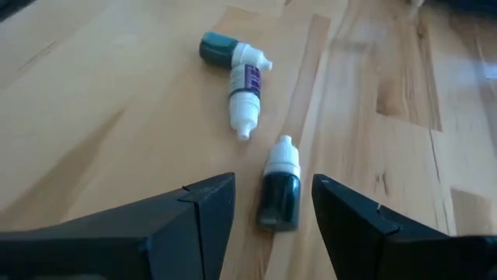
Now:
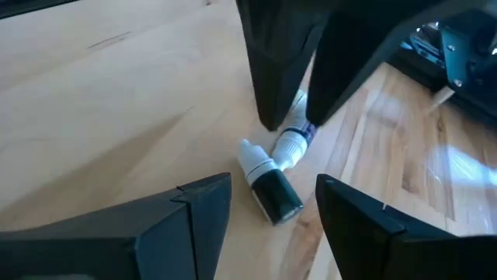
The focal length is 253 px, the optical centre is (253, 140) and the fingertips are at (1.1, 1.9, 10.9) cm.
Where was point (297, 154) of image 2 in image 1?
[255, 113]
